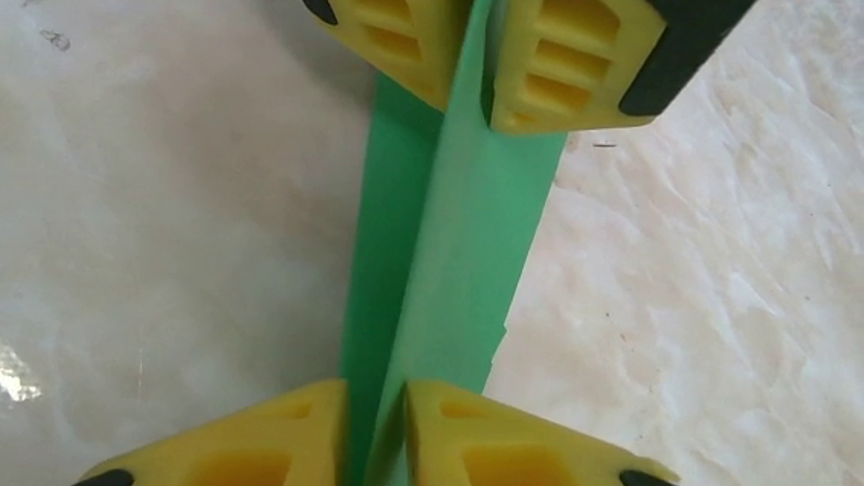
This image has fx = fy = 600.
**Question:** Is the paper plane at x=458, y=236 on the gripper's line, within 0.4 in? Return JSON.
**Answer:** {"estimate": false}

